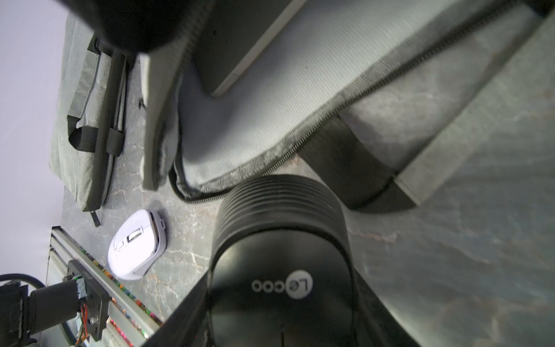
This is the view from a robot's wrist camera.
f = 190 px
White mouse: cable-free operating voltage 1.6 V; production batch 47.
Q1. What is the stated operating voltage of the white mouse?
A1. The stated operating voltage of the white mouse is 1.6 V.

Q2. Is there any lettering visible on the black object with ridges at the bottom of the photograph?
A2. Yes, there is light-coloured lettering on the black object.

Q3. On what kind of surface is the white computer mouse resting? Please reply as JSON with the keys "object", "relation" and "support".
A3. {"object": "white computer mouse", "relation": "on", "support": "grey marbled surface"}

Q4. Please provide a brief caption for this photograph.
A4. Grey bags and a white mouse on a table

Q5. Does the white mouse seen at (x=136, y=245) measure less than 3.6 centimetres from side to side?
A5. nope

